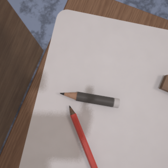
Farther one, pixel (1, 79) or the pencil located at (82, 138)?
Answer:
pixel (1, 79)
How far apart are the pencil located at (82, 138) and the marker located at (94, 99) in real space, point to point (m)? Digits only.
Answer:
0.063
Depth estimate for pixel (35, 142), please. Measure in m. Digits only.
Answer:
0.333
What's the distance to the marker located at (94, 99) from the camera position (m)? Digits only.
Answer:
0.326
